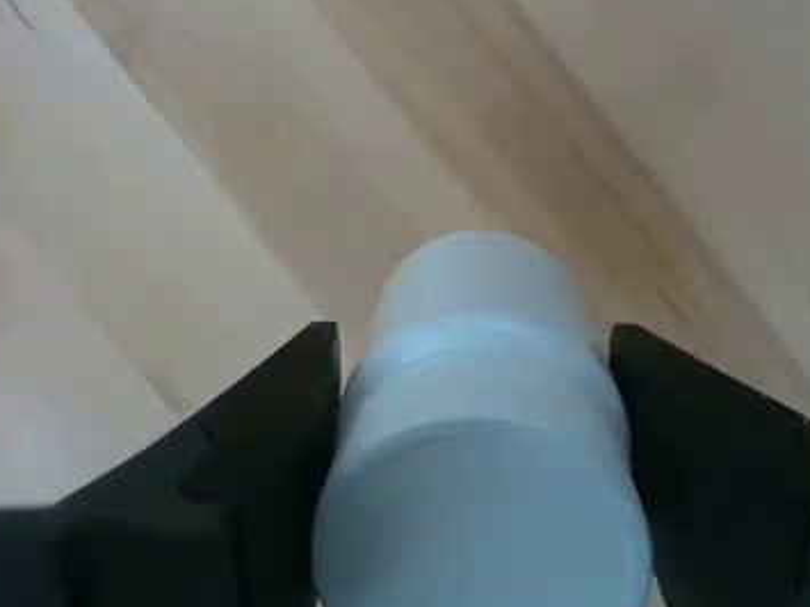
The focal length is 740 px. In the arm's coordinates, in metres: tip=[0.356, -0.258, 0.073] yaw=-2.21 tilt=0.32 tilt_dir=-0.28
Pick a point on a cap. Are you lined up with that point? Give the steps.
Cap: at (475, 494)
Going straight down, the gripper lands at: (476, 357)
Gap right in the image ~ 0.000 m
Gap up in the image ~ -0.007 m
Image right, in the arm's axes = (cos(yaw), sin(yaw)) = (cos(-2.21), sin(-2.21)) = (-0.597, -0.803)
Image up, in the arm's axes = (-sin(yaw), cos(yaw)) = (0.803, -0.597)
Move = gap right * image right + gap up * image up = 0.000 * (-0.597, -0.803) + (-0.007) * (0.803, -0.597) = (-0.006, 0.004) m
Target = tip + move = (0.356, -0.258) + (-0.006, 0.004) = (0.350, -0.254) m
Length of the move = sqrt((-0.006)**2 + 0.004**2) = 0.007 m
Lined up (within 0.02 m)? 0.007 < 0.02, so yes
